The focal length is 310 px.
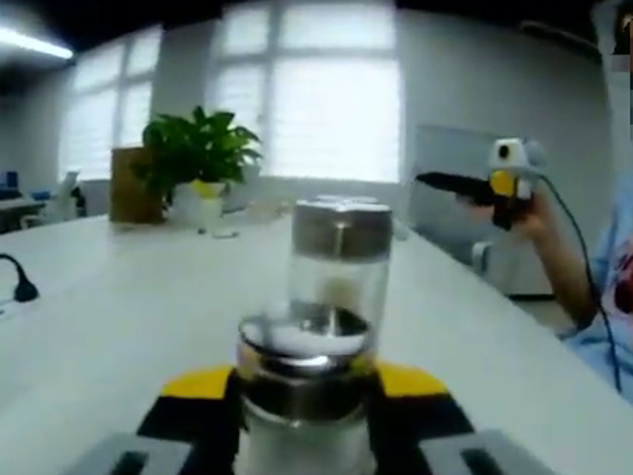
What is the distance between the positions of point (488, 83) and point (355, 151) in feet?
4.612

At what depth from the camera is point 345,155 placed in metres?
2.386

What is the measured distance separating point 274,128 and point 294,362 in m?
2.561

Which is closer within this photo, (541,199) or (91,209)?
(541,199)

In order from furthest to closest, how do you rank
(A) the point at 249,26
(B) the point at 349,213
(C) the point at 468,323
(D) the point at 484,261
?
(A) the point at 249,26, (D) the point at 484,261, (C) the point at 468,323, (B) the point at 349,213

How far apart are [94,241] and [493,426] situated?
768 millimetres

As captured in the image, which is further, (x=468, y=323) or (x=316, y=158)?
(x=316, y=158)

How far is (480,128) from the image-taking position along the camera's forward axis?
2171 mm

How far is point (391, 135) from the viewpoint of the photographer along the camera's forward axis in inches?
90.90

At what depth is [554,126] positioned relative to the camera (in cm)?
202.8

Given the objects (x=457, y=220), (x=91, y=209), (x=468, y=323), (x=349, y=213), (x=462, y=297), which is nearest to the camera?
(x=349, y=213)

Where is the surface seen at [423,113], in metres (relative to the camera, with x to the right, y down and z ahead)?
(0.890, -1.015, 2.236)

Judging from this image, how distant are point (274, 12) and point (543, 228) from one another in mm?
2886

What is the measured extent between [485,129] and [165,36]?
3.265 m

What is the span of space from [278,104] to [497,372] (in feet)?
8.419

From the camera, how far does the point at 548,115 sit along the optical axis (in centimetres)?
202.8

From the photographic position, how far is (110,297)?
29.2cm

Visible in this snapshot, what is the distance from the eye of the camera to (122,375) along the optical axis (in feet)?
0.543

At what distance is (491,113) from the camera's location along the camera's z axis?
2.134m

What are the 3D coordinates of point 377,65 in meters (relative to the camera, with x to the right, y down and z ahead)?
(0.526, -1.446, 2.230)

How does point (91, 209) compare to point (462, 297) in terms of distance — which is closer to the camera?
point (462, 297)

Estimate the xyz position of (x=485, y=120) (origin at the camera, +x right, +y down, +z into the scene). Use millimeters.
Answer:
(1455, -986, 2152)

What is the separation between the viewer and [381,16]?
6.993 feet
